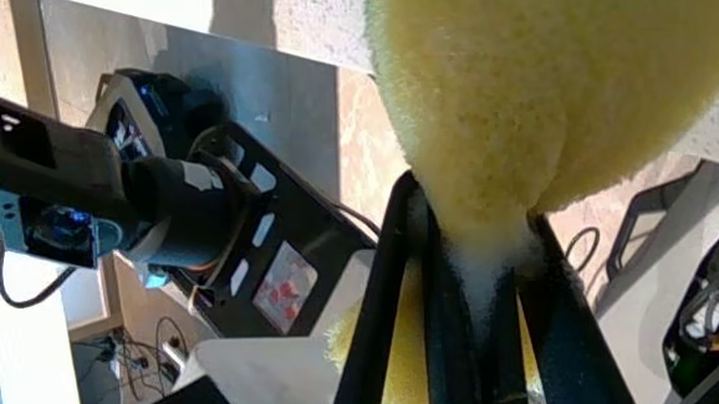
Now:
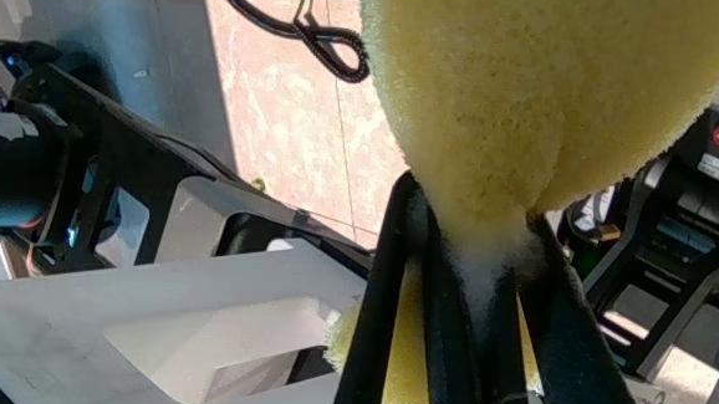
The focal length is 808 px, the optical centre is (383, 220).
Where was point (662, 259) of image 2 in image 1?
out of view
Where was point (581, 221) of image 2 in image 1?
[691, 328]
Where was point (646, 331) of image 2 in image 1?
out of view
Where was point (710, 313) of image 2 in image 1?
out of view
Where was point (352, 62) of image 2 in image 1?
hidden
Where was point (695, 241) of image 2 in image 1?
out of view
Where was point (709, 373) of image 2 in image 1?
out of view
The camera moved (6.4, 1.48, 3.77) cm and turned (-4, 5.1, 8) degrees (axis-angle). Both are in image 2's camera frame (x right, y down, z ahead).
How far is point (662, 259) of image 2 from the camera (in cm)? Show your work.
In image 1: out of view, so can't triangulate
Depth by eye ~ 96.9 cm
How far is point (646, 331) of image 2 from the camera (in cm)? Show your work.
In image 1: out of view, so can't triangulate
Depth by eye ~ 92.7 cm
